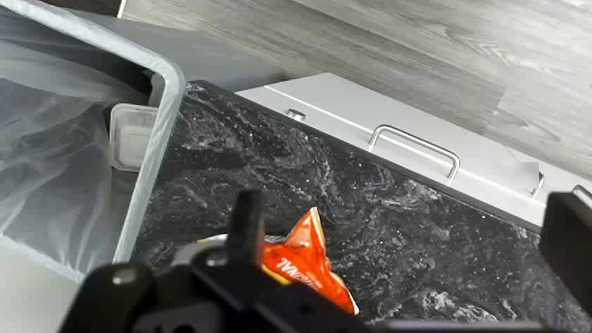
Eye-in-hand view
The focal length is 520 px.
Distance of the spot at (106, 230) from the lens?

88 centimeters

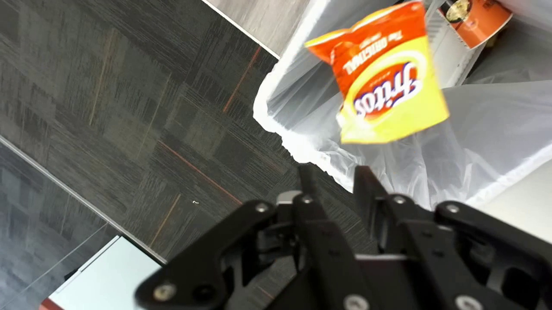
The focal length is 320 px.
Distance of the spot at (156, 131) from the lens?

161 centimeters

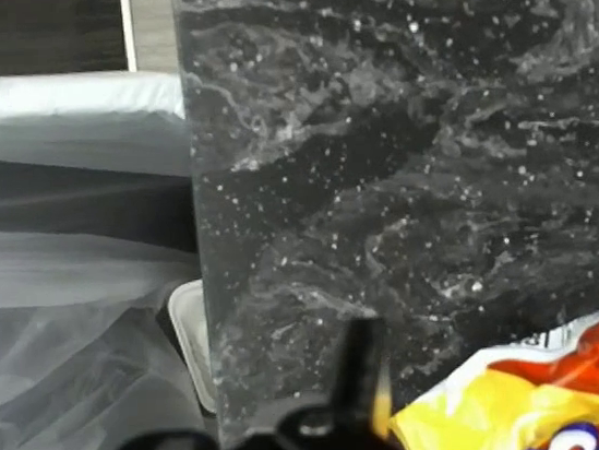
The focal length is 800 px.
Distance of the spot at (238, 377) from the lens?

29 centimeters

